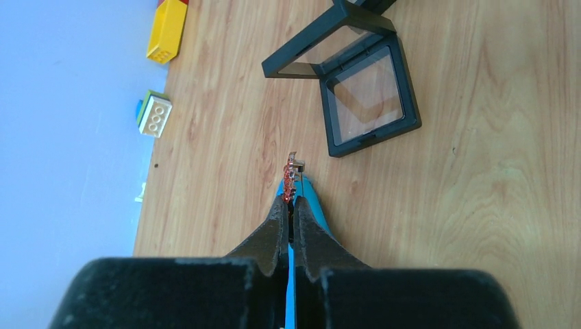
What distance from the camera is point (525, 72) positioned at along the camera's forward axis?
0.152 meters

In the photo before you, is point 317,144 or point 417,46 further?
point 317,144

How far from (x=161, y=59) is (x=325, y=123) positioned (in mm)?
433

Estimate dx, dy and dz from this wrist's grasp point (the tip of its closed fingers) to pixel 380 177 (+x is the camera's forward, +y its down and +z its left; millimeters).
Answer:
(53, -10, -59)

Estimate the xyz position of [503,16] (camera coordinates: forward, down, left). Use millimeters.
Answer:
(163, -84, -116)

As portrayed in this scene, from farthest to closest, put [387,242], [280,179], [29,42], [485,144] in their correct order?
[29,42]
[280,179]
[387,242]
[485,144]

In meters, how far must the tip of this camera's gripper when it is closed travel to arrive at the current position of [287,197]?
0.014

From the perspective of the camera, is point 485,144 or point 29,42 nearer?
point 485,144

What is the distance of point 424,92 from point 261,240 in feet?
0.504

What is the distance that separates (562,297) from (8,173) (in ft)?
2.008

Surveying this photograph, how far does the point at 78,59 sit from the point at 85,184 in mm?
203

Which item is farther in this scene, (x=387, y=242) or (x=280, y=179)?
(x=280, y=179)

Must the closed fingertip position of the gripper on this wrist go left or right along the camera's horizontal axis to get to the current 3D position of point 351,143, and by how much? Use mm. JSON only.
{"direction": "right", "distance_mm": 42}

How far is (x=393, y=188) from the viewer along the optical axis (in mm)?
194

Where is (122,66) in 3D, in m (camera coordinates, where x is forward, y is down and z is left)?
(0.516, -0.178, 0.305)

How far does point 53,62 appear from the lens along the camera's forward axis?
452mm

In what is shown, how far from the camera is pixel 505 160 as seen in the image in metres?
0.152

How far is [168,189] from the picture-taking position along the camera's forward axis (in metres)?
0.455

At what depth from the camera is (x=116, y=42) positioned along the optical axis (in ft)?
1.668

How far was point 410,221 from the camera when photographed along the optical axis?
7.20 inches

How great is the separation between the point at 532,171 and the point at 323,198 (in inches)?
5.25

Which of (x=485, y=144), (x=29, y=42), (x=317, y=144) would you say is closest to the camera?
(x=485, y=144)

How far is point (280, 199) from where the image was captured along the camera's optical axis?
13.5cm

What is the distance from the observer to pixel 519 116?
0.151 meters

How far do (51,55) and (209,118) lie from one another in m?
0.286

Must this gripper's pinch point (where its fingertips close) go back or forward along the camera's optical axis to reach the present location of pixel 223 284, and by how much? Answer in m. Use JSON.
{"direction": "back", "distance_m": 0.117}

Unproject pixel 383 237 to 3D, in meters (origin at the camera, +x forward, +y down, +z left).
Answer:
(0.194, 0.046, -0.057)
